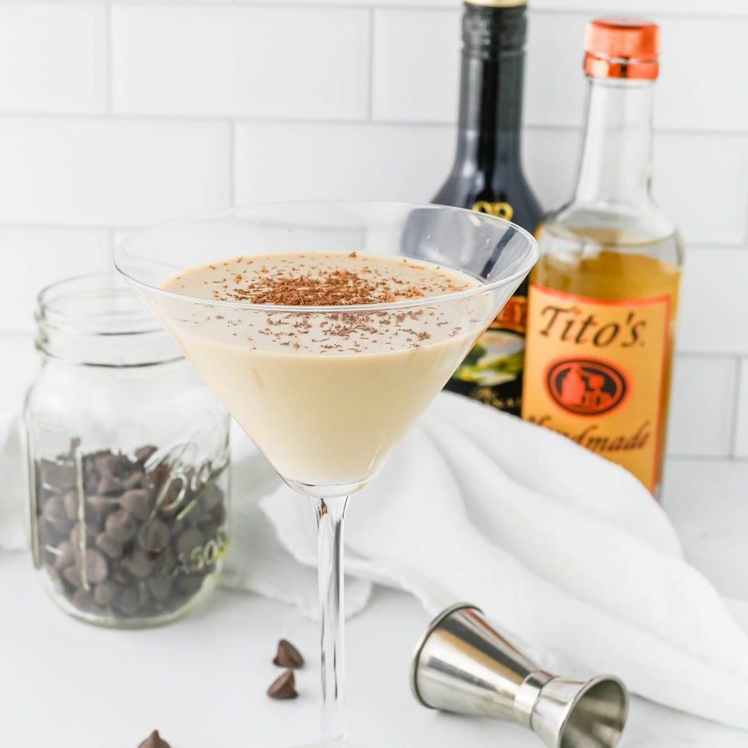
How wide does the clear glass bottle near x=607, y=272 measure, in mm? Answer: About 57 millimeters
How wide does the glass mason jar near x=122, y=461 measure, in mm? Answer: About 76 millimeters
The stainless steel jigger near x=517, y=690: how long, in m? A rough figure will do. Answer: About 0.08 meters
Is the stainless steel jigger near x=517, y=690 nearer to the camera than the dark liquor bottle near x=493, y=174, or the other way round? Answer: The stainless steel jigger
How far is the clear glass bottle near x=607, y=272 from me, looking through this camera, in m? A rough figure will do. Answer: About 0.83 meters
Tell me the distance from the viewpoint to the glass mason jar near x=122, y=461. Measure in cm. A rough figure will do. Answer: About 79 centimeters
